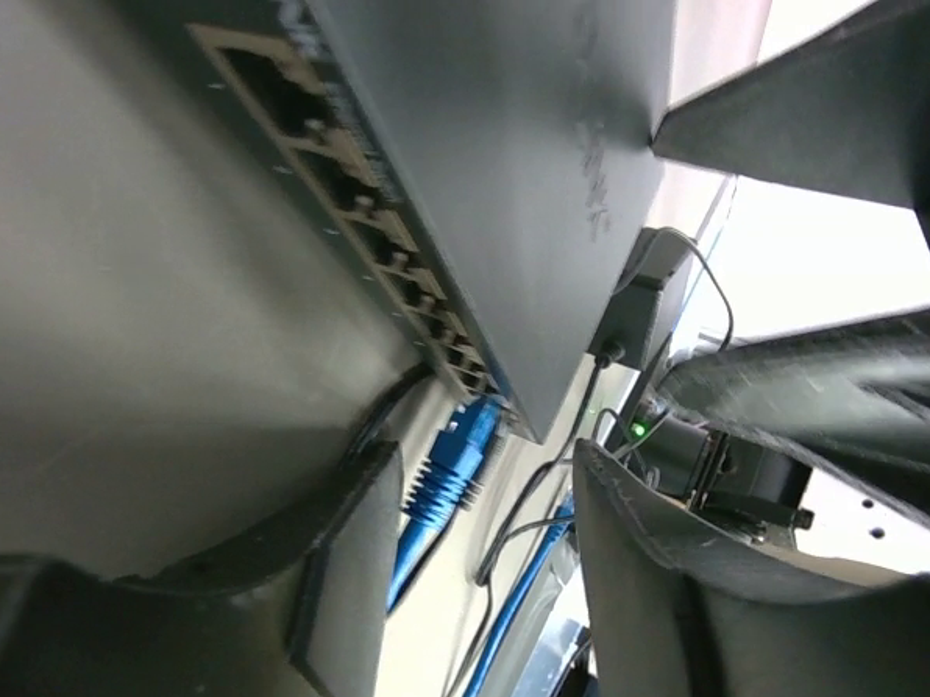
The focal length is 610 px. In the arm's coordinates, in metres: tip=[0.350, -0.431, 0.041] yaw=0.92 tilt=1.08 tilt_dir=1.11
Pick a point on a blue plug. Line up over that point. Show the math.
Blue plug: at (457, 452)
Spot straight below the gripper: (476, 450)
Offset right in the picture ≈ -0.006 m
Offset up in the picture ≈ 0.004 m
Picture right, in the arm's axes = (cos(yaw), sin(yaw)) = (cos(0.92), sin(0.92)) = (0.606, 0.796)
Picture up, in the arm's axes = (-sin(yaw), cos(yaw)) = (-0.796, 0.606)
Move = offset right × picture right + offset up × picture up = -0.006 × (0.606, 0.796) + 0.004 × (-0.796, 0.606) = (-0.007, -0.002) m
New position = tip + move = (0.350, -0.431) + (-0.007, -0.002) = (0.343, -0.433) m
Length of the move = √((-0.007)² + (-0.002)²) = 0.007 m
Lined up already (within 0.02 m)? 0.007 < 0.02, so yes
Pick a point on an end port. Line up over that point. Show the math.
End port: at (301, 116)
Spot straight below the gripper: (476, 450)
Offset right in the picture ≈ -0.035 m
Offset up in the picture ≈ 0.089 m
Picture right, in the arm's axes = (cos(yaw), sin(yaw)) = (cos(0.92), sin(0.92)) = (0.606, 0.796)
Picture up, in the arm's axes = (-sin(yaw), cos(yaw)) = (-0.796, 0.606)
Move = offset right × picture right + offset up × picture up = -0.035 × (0.606, 0.796) + 0.089 × (-0.796, 0.606) = (-0.092, 0.026) m
New position = tip + move = (0.350, -0.431) + (-0.092, 0.026) = (0.258, -0.405) m
Length of the move = √((-0.092)² + 0.026²) = 0.096 m
Lined up already (within 0.02 m)? 0.096 ≥ 0.02, so no
